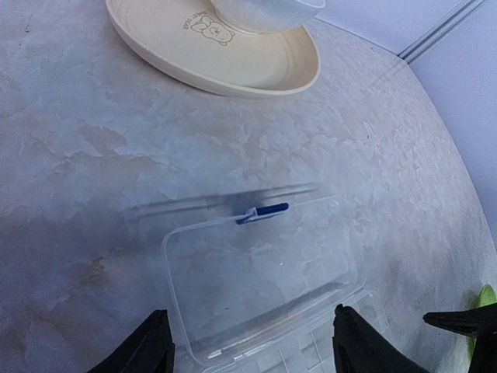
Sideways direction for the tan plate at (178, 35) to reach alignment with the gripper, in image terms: right.
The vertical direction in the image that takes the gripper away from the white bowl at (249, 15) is down.
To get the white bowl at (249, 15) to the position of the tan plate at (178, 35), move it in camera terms 0.056 meters to the left, 0.019 meters down and 0.003 meters back.
